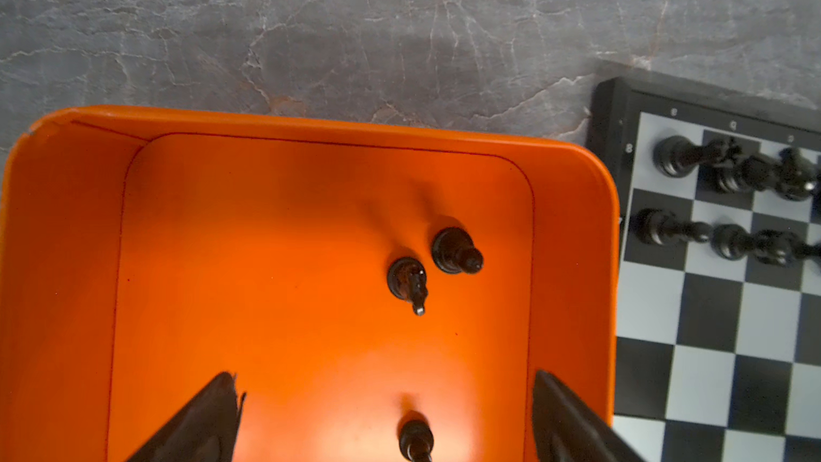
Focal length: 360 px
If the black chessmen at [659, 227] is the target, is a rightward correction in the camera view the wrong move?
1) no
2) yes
1)

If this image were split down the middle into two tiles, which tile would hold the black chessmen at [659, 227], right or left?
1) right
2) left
1)

